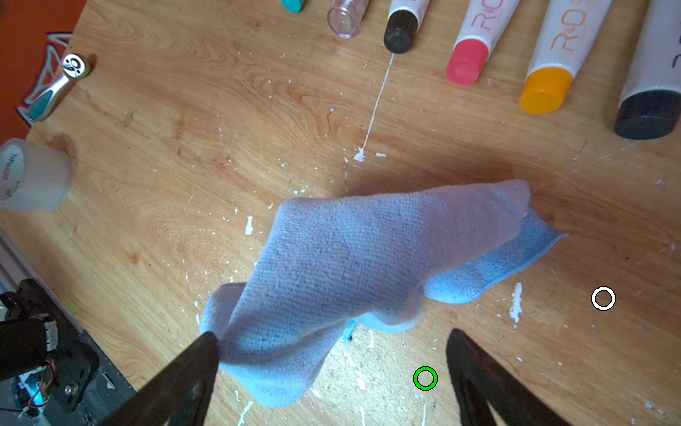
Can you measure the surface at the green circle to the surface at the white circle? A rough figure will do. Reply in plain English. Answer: Around 14 centimetres.
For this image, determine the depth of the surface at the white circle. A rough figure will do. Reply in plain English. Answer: Estimated at 17 centimetres.
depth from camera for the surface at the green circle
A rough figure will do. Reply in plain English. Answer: 20 centimetres, roughly.
